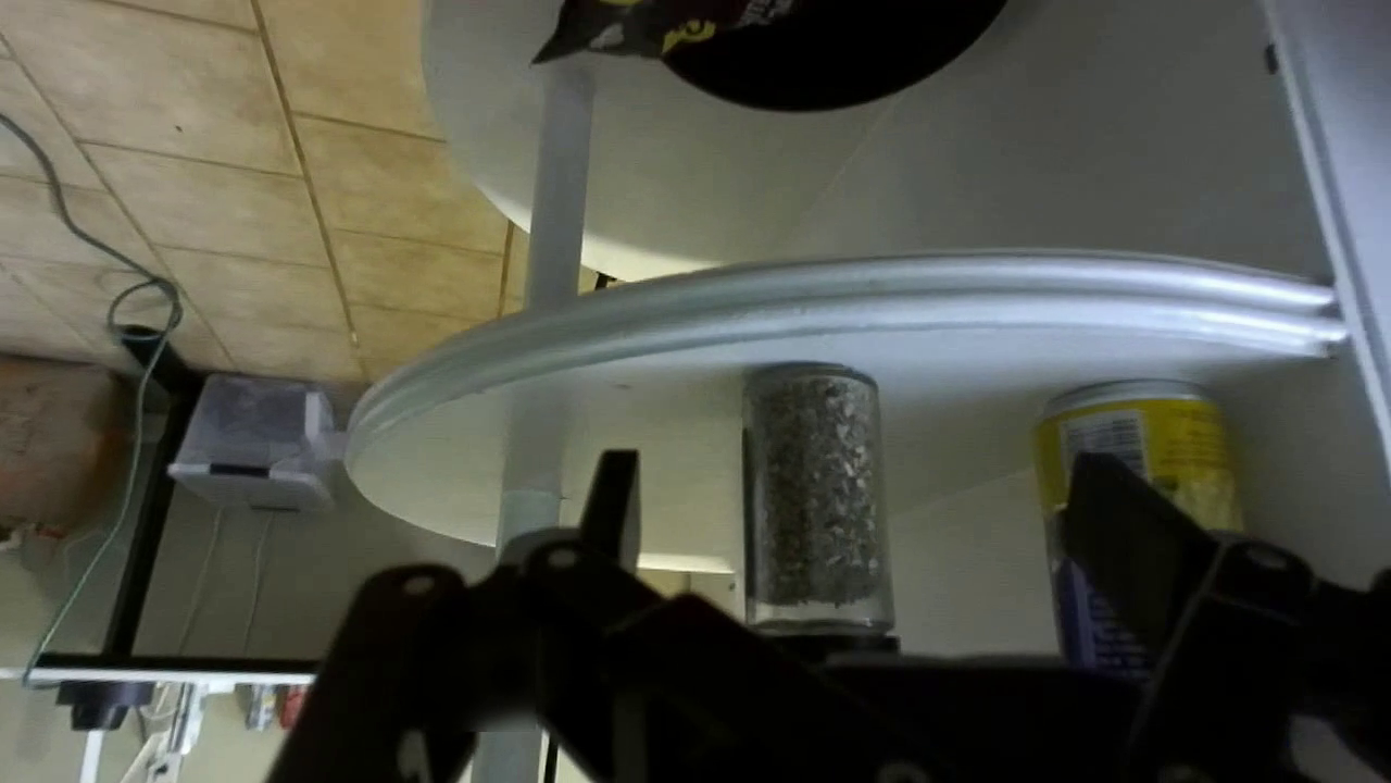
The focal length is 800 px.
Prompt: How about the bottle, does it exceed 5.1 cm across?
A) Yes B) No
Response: B

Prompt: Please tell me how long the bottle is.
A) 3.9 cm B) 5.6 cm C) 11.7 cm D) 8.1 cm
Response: D

